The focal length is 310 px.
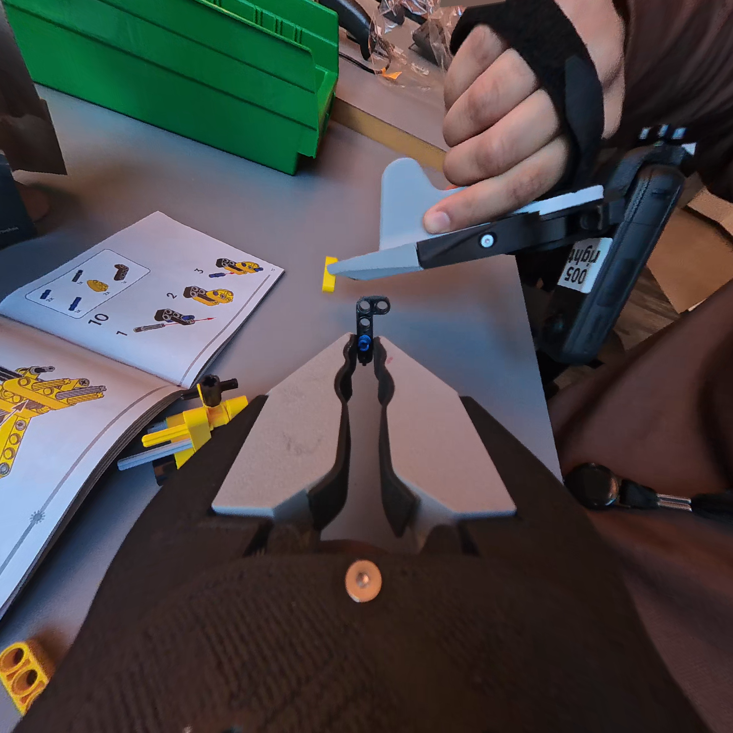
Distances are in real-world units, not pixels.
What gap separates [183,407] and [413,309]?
18.7 cm

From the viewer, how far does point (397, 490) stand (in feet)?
0.230

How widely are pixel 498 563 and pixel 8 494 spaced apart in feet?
0.510

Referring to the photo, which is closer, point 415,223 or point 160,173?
point 415,223

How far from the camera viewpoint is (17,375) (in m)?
0.123

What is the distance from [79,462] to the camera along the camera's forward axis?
0.113 meters

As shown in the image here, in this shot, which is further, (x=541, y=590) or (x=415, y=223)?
(x=415, y=223)

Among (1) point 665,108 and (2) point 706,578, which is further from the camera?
(1) point 665,108

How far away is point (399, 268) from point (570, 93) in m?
0.102

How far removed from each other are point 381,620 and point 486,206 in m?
0.179

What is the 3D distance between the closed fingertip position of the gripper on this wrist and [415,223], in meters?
0.078

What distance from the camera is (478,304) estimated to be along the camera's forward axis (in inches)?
11.97

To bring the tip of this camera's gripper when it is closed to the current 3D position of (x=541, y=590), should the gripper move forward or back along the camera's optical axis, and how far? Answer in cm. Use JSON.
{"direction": "back", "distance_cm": 10.2}

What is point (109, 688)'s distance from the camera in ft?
0.130

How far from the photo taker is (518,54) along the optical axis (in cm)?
13.4

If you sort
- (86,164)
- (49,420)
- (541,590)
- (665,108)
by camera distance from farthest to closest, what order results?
1. (86,164)
2. (665,108)
3. (49,420)
4. (541,590)

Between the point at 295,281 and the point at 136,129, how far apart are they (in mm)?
220

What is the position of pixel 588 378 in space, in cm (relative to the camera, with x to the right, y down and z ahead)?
(21.8, 1.2, 30.3)

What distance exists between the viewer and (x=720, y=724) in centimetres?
13.2

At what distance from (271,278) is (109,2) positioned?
0.762 feet

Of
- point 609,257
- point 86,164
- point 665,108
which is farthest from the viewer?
point 86,164

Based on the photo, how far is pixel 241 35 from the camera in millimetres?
234

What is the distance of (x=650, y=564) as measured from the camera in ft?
0.556

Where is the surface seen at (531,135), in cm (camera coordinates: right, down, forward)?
(7.6, -10.7, 14.2)

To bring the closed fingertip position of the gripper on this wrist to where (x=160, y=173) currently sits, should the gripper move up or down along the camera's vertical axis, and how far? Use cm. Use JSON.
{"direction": "up", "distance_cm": 14.7}

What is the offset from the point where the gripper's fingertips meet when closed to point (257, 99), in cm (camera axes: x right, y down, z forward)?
(-9.5, -21.8, 11.6)

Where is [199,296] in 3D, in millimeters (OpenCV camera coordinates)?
(-109, -46, 200)
